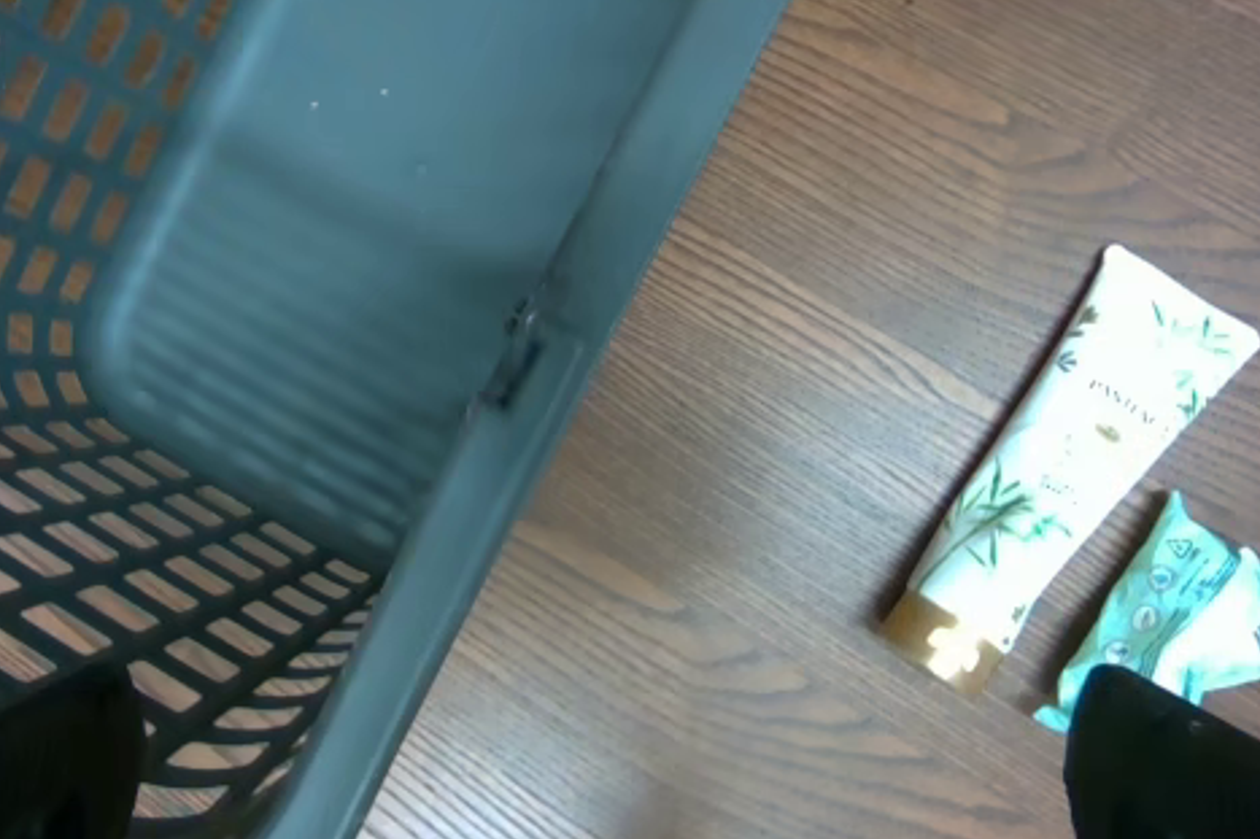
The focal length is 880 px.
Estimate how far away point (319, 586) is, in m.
0.391
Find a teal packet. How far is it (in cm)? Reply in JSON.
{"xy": [1210, 621], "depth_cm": 36.6}
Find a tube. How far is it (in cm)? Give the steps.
Position in the image: (1156, 349)
Endpoints: (942, 679), (1186, 291)
Span in the image = √((1186 − 942)² + (679 − 291)²) = 458 px
Actual span ≈ 21.2 cm
Depth = focal length × actual span ÷ span in the image = 880 × 21.2 ÷ 458 = 40.7 cm
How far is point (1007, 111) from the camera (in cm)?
41.9
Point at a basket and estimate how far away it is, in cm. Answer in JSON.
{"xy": [206, 184], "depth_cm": 46.4}
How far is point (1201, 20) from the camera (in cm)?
41.0
